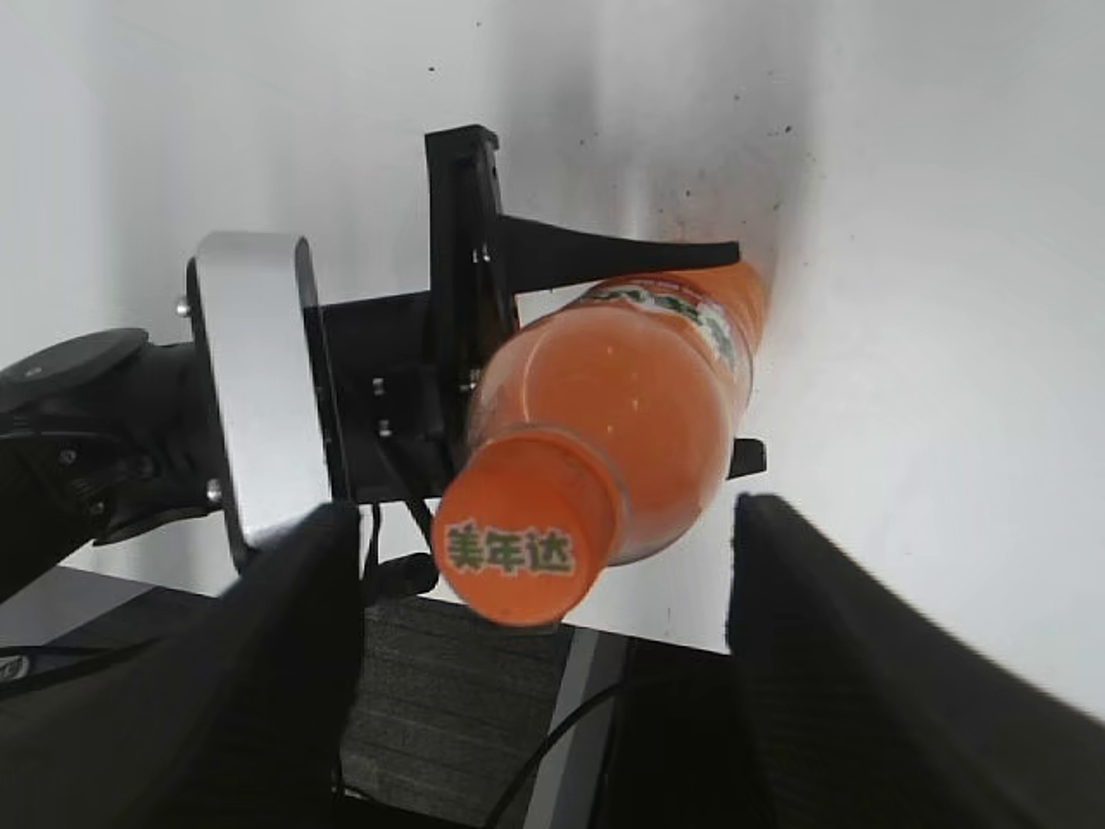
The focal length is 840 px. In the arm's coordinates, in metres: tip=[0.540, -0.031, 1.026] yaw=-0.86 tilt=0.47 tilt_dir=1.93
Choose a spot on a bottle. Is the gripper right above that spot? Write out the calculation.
Bottle: pixel (605, 415)
Going straight down, the gripper lands at: (619, 487)
Gap right in the image ≈ -0.010 m
Gap up in the image ≈ 0.007 m
Image right, in the arm's axes = (cos(yaw), sin(yaw)) = (cos(-0.86), sin(-0.86)) = (0.652, -0.758)
Image up, in the arm's axes = (-sin(yaw), cos(yaw)) = (0.758, 0.652)
Move = gap right × image right + gap up × image up = -0.010 × (0.652, -0.758) + 0.007 × (0.758, 0.652) = (-0.001, 0.012) m
Target = tip + move = (0.540, -0.031) + (-0.001, 0.012) = (0.539, -0.019) m
Distance to move = √((-0.001)² + 0.012²) = 0.012 m
Lined up (within 0.02 m)? 0.012 < 0.02, so yes
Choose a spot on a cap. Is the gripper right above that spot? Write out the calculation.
Cap: pixel (527, 525)
Going straight down, the gripper lands at: (619, 487)
Gap right in the image ≈ -0.010 m
Gap up in the image ≈ -0.002 m
Image right, in the arm's axes = (cos(yaw), sin(yaw)) = (cos(-0.86), sin(-0.86)) = (0.652, -0.758)
Image up, in the arm's axes = (-sin(yaw), cos(yaw)) = (0.758, 0.652)
Move = gap right × image right + gap up × image up = -0.010 × (0.652, -0.758) + (-0.002) × (0.758, 0.652) = (-0.008, 0.006) m
Target = tip + move = (0.540, -0.031) + (-0.008, 0.006) = (0.532, -0.025) m
Distance to move = √((-0.008)² + 0.006²) = 0.010 m
Lined up (within 0.02 m)? 0.010 < 0.02, so yes
